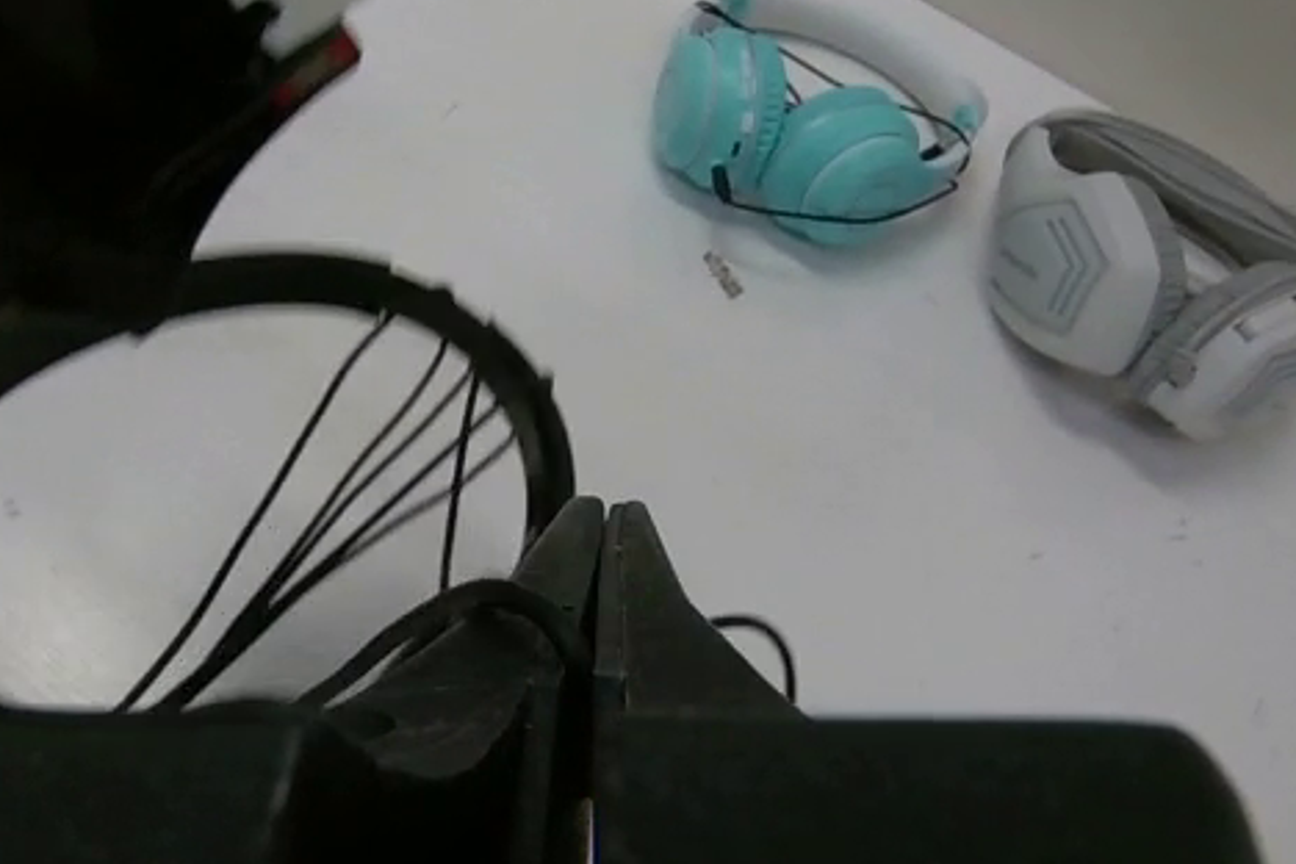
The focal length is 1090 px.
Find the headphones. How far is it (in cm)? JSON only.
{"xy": [834, 164], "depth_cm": 53.4}
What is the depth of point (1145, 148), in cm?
60.3
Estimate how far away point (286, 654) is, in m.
0.410
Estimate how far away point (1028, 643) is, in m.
0.478
